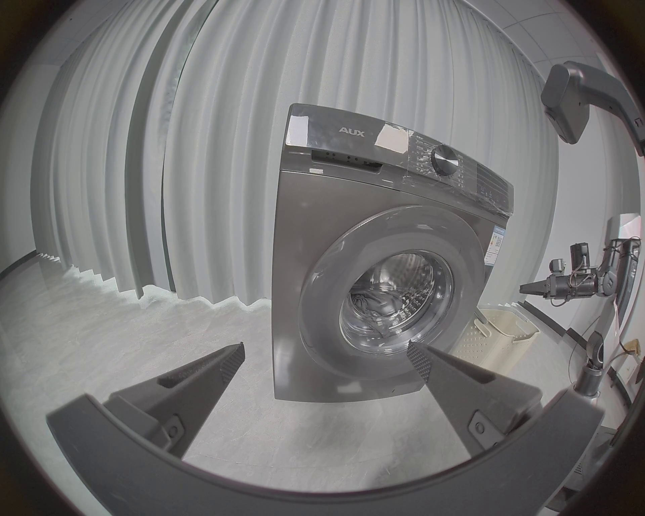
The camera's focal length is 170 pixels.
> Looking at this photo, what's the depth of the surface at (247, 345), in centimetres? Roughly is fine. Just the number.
74
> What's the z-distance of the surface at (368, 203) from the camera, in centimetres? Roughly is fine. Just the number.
30
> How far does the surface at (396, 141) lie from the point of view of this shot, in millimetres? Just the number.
262
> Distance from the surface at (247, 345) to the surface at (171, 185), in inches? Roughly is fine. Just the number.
35
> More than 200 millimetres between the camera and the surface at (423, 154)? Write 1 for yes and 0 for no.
1
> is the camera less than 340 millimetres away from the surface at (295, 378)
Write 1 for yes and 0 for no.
0
